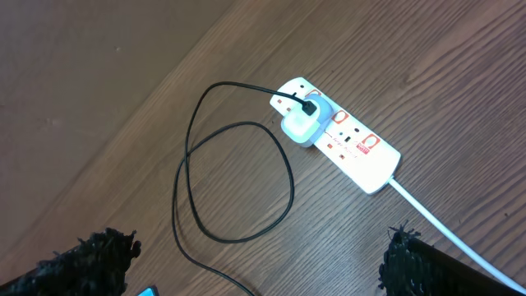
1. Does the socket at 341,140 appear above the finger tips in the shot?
yes
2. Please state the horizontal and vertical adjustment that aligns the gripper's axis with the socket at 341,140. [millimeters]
right by 108 millimeters / down by 71 millimeters
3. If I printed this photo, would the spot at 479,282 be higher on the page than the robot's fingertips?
no
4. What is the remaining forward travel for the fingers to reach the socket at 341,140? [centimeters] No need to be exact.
roughly 26 centimeters
